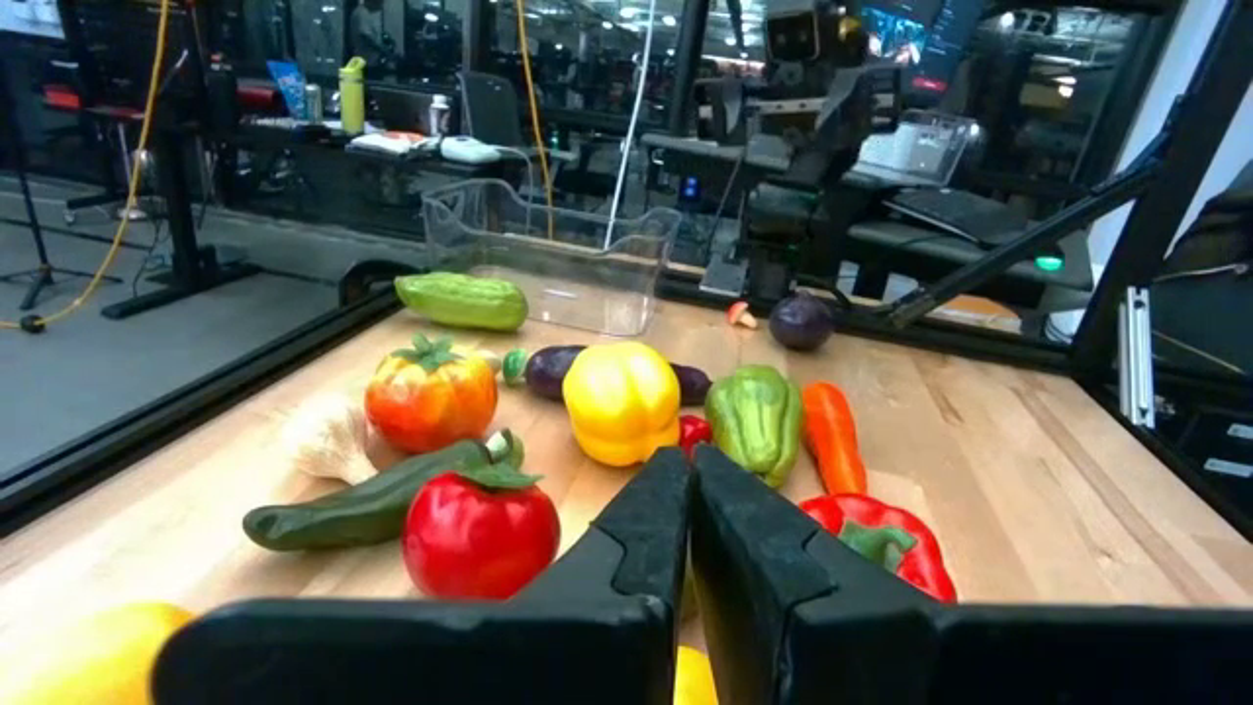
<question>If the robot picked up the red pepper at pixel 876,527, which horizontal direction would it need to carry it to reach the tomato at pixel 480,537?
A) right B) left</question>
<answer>B</answer>
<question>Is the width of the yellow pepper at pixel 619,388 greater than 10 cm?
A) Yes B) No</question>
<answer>B</answer>
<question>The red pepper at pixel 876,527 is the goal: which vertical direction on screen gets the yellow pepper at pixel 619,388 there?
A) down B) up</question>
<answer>A</answer>
